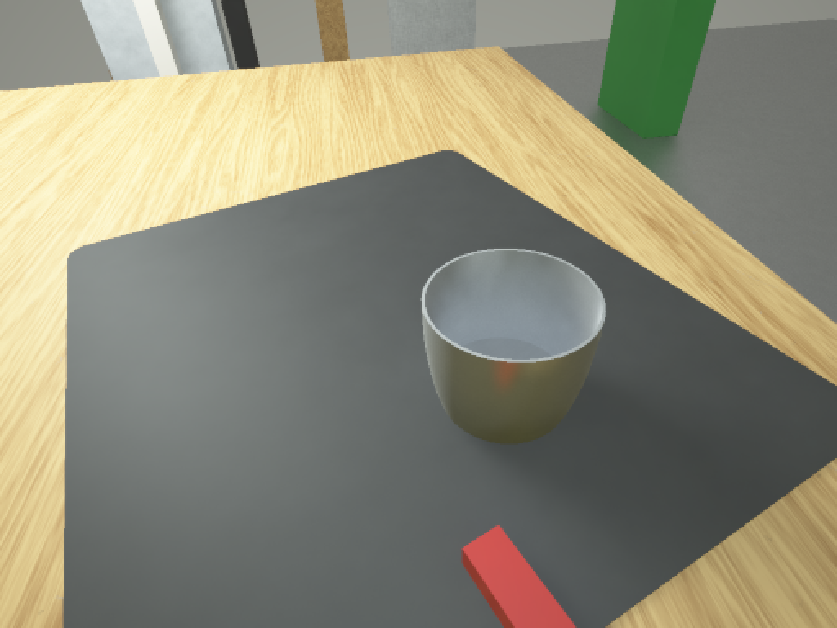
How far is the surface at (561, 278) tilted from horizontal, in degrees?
89 deg
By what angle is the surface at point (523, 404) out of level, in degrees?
85 deg
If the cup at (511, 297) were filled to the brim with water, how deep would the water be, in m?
0.062 m
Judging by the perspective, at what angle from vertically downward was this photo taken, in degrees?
50 deg
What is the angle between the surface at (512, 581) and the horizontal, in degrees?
0 deg
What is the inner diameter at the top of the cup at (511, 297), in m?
0.087 m
